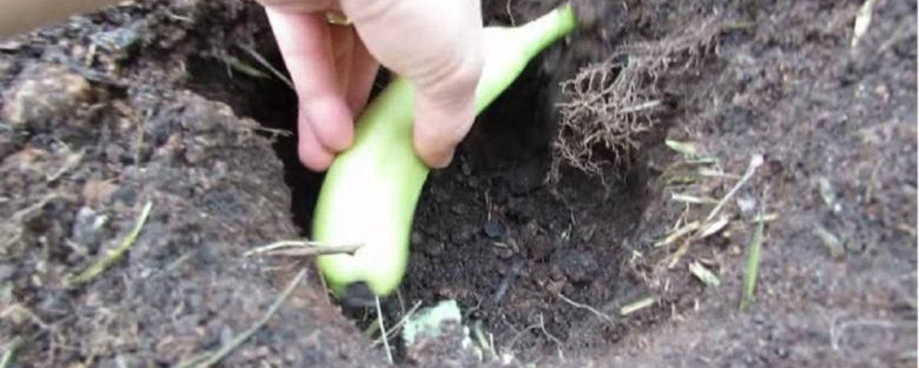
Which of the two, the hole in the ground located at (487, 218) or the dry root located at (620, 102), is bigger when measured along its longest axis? The hole in the ground.
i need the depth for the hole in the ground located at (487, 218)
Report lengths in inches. 31.0 inches.
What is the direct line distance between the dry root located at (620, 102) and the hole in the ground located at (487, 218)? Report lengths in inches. 3.0 inches.
